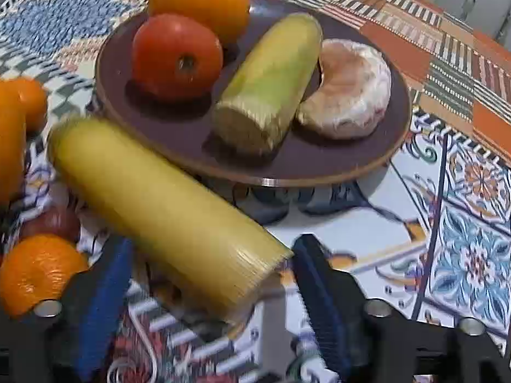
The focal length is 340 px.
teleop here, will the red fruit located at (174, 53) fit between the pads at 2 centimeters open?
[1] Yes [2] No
[2] No
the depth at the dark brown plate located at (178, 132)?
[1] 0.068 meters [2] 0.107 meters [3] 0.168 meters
[3] 0.168 meters
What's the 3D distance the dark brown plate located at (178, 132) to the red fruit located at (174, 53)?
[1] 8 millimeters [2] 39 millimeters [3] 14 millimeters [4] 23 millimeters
[2] 39 millimeters
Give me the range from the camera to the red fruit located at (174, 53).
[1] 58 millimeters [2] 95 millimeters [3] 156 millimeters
[3] 156 millimeters
